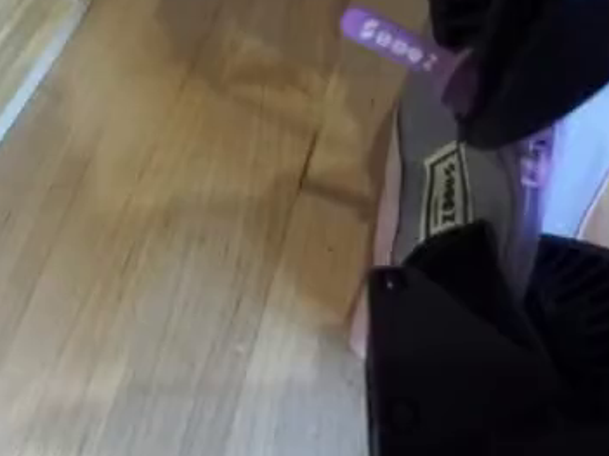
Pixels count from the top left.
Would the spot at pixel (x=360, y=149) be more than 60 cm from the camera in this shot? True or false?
false
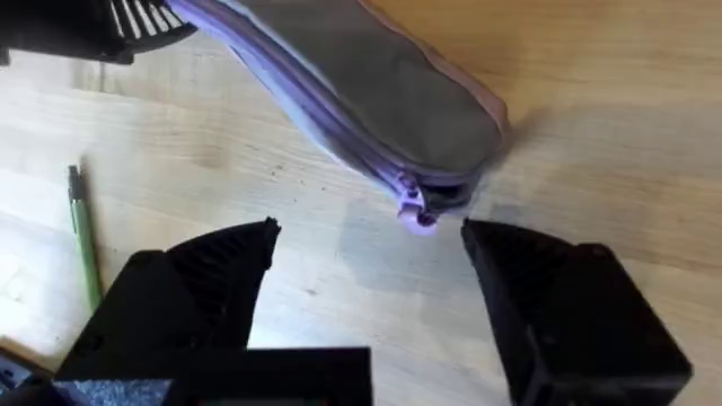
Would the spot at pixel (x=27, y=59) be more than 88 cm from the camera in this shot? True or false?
false
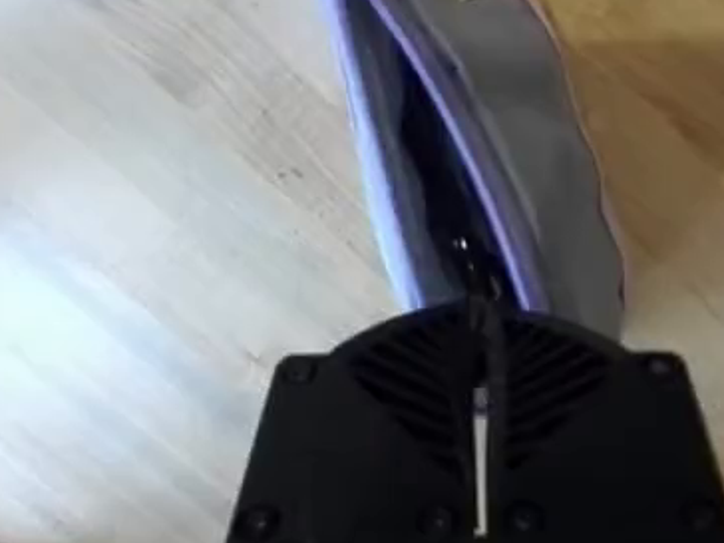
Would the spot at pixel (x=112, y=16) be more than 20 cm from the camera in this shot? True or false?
true
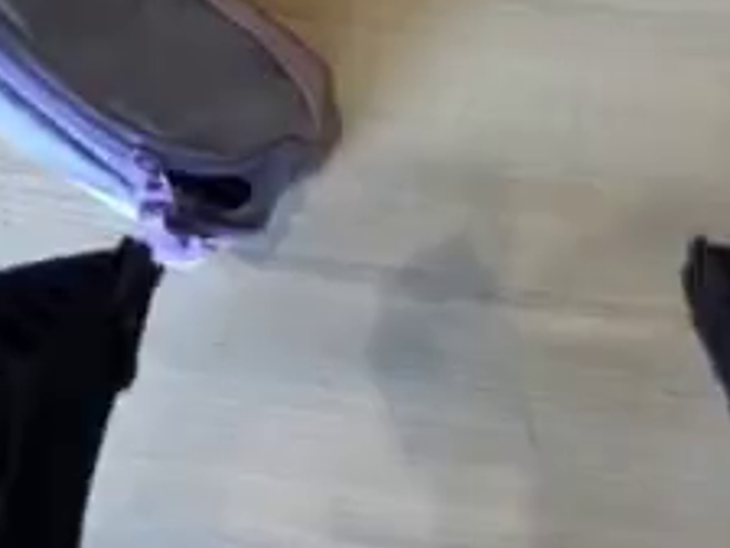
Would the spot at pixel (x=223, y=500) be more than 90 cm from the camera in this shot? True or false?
false
